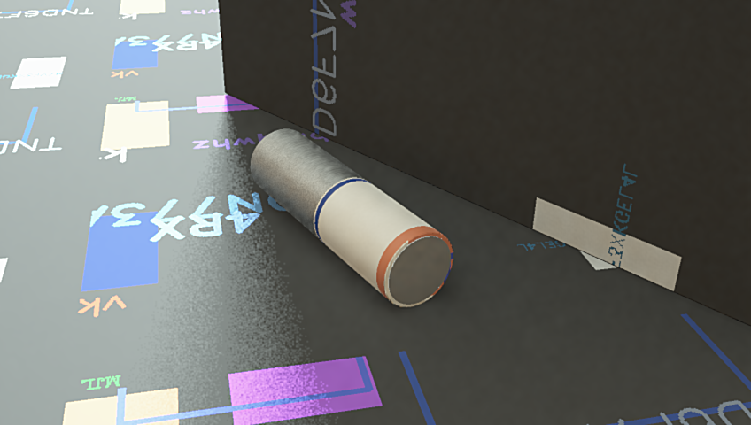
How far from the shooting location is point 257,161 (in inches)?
8.58

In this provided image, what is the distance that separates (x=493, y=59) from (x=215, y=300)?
8.8cm

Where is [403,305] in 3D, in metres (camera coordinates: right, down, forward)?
(0.006, 0.020, 0.181)

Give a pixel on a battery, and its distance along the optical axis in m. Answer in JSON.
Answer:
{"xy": [353, 218], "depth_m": 0.185}

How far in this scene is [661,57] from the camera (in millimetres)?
172

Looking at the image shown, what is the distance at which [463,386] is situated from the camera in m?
0.16

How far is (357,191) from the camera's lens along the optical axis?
0.19 meters

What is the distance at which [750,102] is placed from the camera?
0.531 feet

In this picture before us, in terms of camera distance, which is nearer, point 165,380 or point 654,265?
point 165,380

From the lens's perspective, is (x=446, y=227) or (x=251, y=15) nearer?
(x=446, y=227)

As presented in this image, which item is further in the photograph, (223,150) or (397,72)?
(223,150)

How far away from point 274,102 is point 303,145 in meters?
0.07

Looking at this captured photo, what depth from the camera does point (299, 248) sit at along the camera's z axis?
8.02 inches

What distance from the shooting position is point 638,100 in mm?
179

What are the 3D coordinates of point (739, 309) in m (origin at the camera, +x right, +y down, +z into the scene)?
(0.078, 0.021, 0.178)

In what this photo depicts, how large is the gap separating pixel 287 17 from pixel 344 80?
29 mm

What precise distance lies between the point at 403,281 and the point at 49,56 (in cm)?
21.5

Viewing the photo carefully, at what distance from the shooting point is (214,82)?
304 mm
